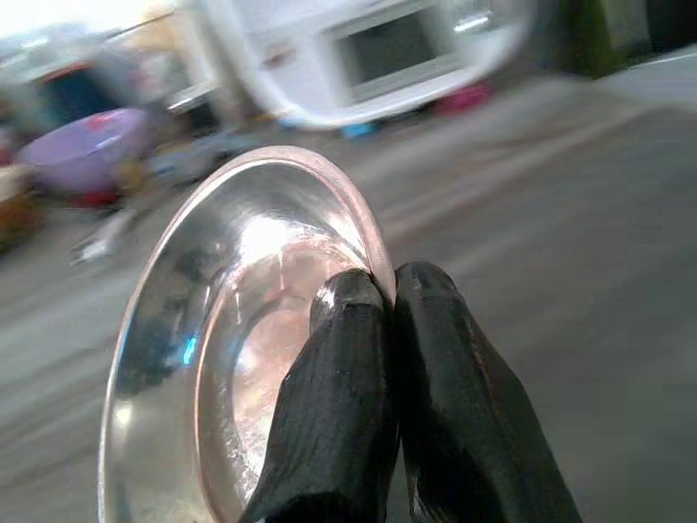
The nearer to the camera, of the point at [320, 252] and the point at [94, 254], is the point at [320, 252].
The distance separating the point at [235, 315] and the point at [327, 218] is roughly 6.7 cm.
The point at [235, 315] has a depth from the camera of 18.3 cm.
